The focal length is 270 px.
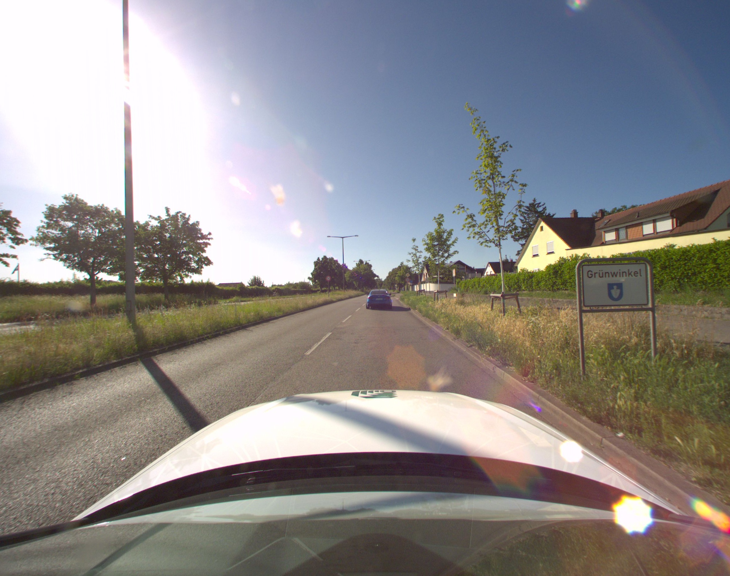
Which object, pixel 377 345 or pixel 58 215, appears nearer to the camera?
pixel 377 345

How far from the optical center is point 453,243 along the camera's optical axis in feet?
56.3

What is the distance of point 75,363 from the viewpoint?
206 inches

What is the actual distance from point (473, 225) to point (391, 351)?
5106 millimetres

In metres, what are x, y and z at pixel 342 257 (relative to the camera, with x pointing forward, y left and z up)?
(54.99, 5.46, 5.80)

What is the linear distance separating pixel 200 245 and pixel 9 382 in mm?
41568

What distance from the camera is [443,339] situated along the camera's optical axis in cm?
802

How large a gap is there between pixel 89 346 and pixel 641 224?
31.3m

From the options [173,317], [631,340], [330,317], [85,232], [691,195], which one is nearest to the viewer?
[631,340]

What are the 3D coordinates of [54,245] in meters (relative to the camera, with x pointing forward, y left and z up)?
(25.75, 29.75, 3.77)

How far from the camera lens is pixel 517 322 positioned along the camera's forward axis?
606 centimetres

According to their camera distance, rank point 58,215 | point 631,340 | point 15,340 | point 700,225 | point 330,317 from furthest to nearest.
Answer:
1. point 58,215
2. point 700,225
3. point 330,317
4. point 15,340
5. point 631,340

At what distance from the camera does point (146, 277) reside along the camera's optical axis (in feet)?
107

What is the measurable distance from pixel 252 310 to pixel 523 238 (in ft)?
237

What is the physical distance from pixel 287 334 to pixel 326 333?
4.24ft

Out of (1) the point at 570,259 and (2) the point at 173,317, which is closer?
(2) the point at 173,317

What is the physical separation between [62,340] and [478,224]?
10.8m

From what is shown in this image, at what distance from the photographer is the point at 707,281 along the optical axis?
9578 millimetres

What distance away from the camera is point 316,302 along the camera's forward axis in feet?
79.3

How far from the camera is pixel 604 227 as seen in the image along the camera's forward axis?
2343cm

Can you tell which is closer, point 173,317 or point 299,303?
point 173,317

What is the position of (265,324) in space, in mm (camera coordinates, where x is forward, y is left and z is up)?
(12027, 4591, -1657)

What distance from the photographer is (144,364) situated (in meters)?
5.73
